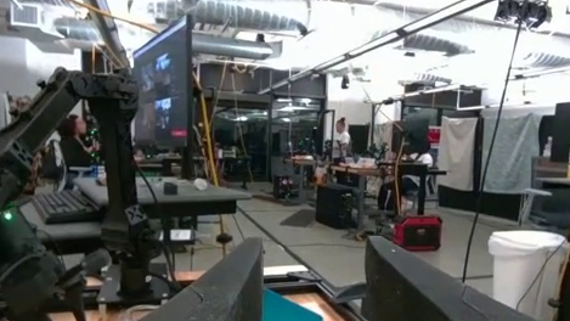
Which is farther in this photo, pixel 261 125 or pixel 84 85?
pixel 261 125

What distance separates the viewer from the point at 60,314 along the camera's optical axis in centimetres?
62.3

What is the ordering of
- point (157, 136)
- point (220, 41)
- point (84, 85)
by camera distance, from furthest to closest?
point (220, 41)
point (157, 136)
point (84, 85)

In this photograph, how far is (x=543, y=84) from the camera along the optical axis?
5.278 m

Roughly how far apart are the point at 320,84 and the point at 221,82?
4.603 feet

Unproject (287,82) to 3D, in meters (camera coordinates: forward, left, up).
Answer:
(5.689, -0.033, 1.111)

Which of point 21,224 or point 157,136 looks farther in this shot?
point 157,136

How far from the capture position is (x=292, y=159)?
18.671 ft

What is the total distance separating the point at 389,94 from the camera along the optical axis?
566.3 cm

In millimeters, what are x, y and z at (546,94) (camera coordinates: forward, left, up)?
(5285, -3482, 878)

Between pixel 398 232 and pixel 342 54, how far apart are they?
2.633 metres

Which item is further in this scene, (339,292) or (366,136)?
(366,136)

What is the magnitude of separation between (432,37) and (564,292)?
161.13 inches

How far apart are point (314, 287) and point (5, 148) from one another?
1.994ft

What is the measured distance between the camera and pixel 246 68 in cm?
573.2

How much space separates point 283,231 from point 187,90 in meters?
3.407

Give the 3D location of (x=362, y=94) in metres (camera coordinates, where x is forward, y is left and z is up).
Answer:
(5.692, -1.109, 0.939)

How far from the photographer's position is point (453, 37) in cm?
534.7

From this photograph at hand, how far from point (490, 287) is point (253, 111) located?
3809 millimetres

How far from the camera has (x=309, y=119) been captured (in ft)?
18.847

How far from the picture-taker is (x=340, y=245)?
4.002 meters

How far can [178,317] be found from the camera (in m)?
0.060

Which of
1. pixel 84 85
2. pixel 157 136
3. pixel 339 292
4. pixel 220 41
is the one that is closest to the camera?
pixel 84 85
